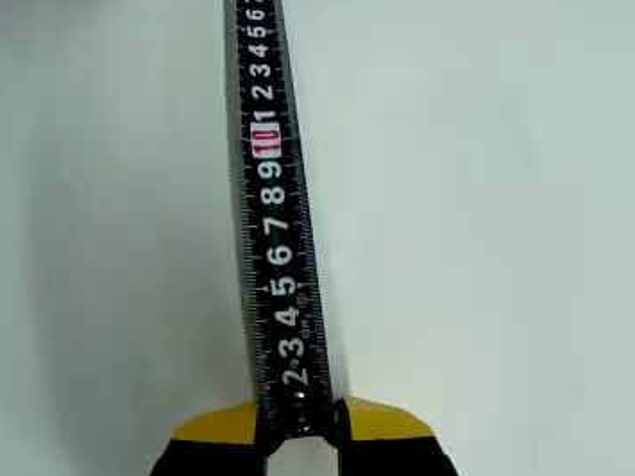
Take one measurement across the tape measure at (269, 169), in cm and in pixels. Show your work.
Physical span: about 2.2 cm
Edge pixels: (237, 173), (303, 165)
Apparent span = sqrt((303 - 237)^2 + (173 - 165)^2) = 66 px
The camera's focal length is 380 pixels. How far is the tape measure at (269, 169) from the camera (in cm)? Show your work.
Distance from the camera = focal length * physical span / apparent span = 380 * 2.2 / 66 = 12.7 cm
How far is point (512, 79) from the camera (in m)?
0.149
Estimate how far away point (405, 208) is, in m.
0.138
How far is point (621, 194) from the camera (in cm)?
14.2
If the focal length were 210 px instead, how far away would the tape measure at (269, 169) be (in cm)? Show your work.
Distance from the camera = focal length * physical span / apparent span = 210 * 2.2 / 66 = 7.0 cm
